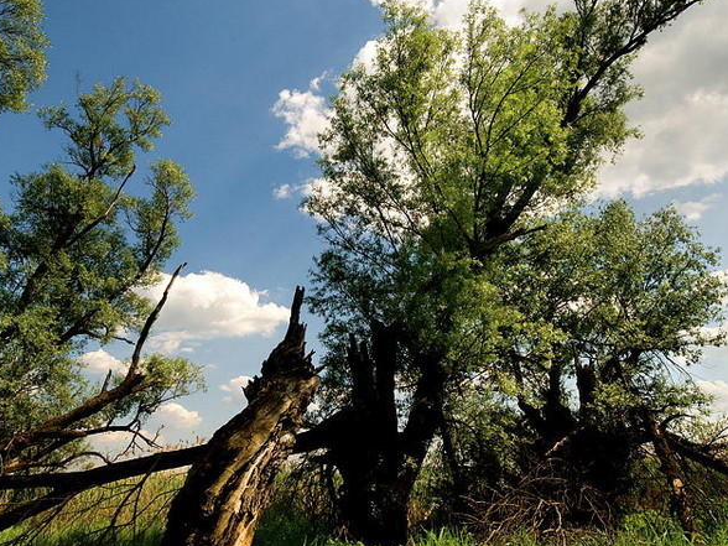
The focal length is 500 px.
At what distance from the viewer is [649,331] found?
11916mm

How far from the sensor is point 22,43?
14668mm

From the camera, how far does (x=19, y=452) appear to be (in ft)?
30.5

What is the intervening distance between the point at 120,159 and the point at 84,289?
14.5 ft

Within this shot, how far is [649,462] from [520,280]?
467 cm

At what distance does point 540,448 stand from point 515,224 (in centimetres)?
523

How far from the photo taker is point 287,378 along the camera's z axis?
772cm

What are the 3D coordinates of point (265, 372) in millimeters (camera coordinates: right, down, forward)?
(-1556, 1544, 8177)

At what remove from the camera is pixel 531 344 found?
10.7 m

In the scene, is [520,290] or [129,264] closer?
[520,290]

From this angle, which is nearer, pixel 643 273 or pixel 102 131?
pixel 643 273

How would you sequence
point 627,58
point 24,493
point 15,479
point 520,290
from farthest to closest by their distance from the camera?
point 627,58 → point 520,290 → point 24,493 → point 15,479

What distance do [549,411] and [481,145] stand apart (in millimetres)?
6706

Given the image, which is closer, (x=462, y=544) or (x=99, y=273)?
(x=462, y=544)

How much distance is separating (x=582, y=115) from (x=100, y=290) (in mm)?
15423

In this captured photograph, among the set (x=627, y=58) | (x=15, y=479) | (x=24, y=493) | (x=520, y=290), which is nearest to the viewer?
(x=15, y=479)

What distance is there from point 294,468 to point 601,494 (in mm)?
6101

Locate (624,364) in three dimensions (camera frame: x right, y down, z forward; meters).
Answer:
(6.10, 2.09, 11.86)

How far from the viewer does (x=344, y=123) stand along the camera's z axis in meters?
12.0

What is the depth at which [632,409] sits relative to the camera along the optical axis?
446 inches

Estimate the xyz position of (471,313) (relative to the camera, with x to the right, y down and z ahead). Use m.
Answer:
(2.04, 0.73, 9.56)

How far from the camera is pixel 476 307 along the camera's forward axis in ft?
31.5

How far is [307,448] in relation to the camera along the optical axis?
386 inches
